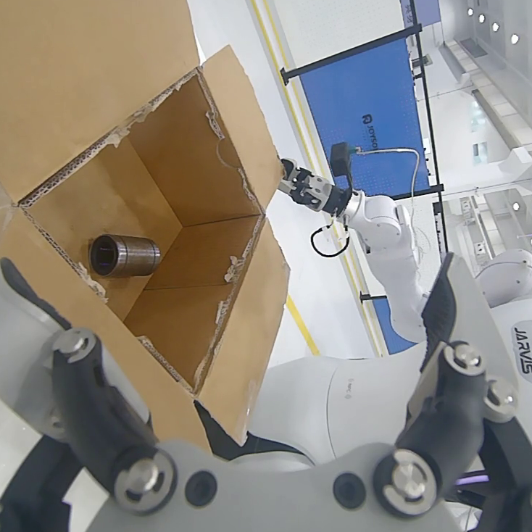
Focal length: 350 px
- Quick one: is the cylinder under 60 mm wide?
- Yep.
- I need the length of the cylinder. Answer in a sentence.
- I'd put the cylinder at 84 mm.
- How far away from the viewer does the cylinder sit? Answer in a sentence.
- I'd say 415 mm.
